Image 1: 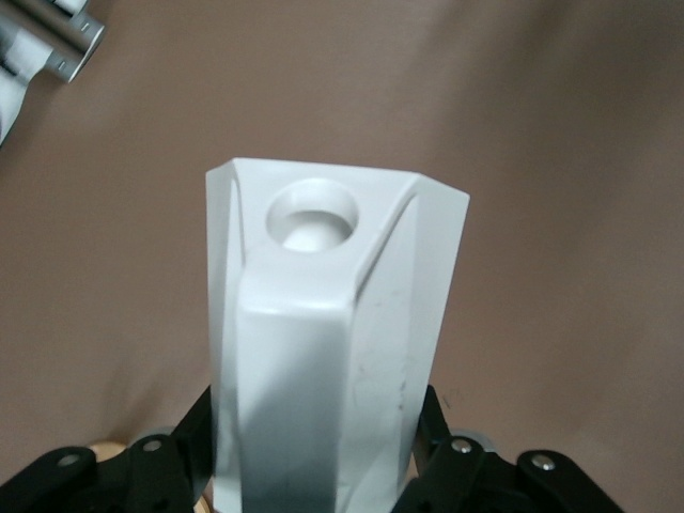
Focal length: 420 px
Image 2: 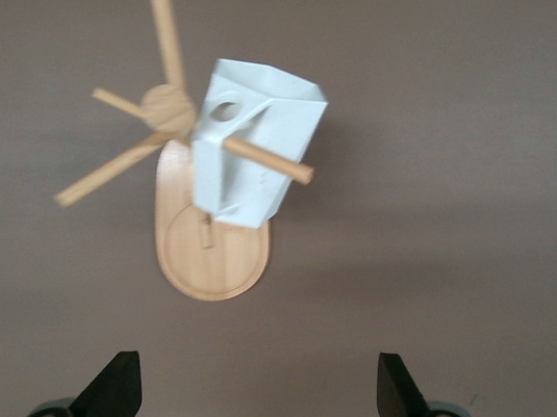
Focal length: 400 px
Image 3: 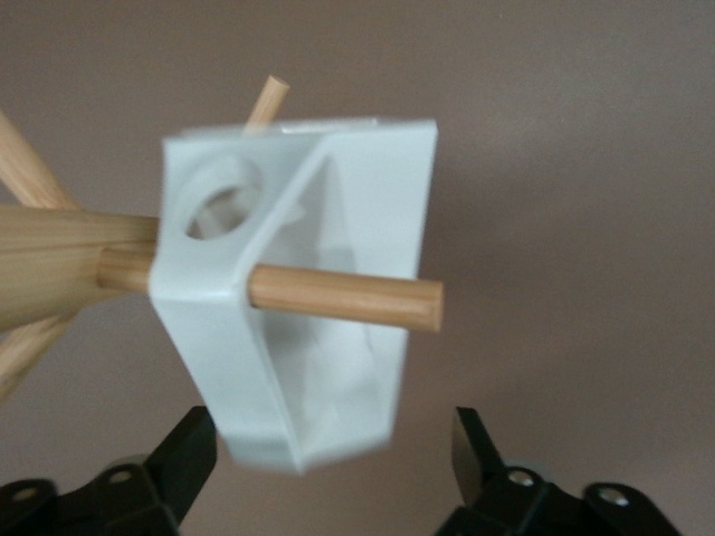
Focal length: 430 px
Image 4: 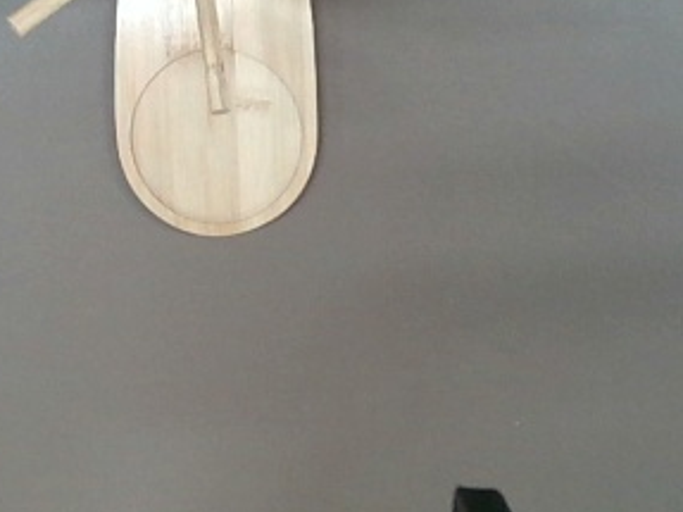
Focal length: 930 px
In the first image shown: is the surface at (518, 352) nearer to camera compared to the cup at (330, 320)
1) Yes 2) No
2) No

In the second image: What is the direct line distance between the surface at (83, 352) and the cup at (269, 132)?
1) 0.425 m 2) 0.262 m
1) 0.425 m

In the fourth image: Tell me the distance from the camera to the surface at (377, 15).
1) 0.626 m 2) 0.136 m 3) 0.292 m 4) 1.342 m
1) 0.626 m

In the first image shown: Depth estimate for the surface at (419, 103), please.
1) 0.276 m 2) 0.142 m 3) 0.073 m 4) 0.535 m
4) 0.535 m

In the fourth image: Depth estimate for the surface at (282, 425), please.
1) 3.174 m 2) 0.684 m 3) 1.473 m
2) 0.684 m

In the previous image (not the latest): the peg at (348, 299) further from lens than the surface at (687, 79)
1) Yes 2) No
2) No

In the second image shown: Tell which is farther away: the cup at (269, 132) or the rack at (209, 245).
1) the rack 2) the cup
1) the rack

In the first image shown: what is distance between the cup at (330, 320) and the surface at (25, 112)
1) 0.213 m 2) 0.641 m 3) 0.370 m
2) 0.641 m

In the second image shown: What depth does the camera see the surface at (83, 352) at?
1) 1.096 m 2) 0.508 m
2) 0.508 m

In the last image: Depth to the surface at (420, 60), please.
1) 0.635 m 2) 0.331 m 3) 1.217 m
1) 0.635 m

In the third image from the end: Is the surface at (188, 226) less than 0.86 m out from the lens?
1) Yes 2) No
1) Yes

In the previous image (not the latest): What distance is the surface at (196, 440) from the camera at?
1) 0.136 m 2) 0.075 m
1) 0.136 m

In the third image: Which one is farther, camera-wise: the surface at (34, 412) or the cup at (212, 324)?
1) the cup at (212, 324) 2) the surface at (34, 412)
2) the surface at (34, 412)

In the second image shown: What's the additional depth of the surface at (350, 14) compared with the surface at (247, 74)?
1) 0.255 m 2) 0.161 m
1) 0.255 m

